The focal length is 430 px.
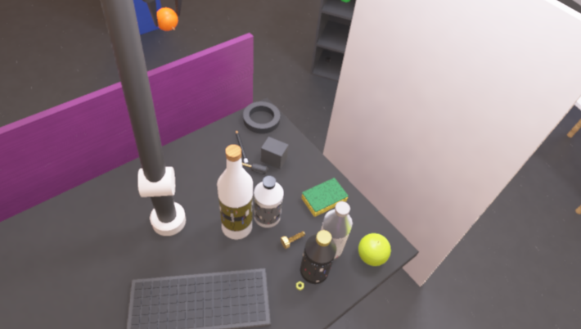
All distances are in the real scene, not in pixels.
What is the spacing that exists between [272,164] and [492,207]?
4.501ft

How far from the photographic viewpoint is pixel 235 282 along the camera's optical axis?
972mm

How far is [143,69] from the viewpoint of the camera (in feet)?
2.418

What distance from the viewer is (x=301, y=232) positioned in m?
1.058

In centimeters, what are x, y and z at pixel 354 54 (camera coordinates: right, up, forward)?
(22.0, 37.6, 145.4)

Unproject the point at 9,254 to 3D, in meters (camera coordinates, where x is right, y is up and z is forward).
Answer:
(-0.644, -0.207, 0.990)

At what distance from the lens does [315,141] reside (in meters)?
2.239

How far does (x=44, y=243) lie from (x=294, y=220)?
0.595m

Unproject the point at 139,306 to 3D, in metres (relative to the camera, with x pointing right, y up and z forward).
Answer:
(-0.325, -0.306, 0.927)

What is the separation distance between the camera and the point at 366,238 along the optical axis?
3.334ft

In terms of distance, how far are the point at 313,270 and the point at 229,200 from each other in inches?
9.51

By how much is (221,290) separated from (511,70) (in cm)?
85.7

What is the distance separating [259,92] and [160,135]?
1.177 meters

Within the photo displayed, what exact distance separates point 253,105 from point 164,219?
464 millimetres

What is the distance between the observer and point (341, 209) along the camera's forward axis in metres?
0.898

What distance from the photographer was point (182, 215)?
1045mm

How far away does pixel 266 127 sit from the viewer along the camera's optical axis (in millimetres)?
1254

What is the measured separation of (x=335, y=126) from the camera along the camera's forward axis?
1.754 metres
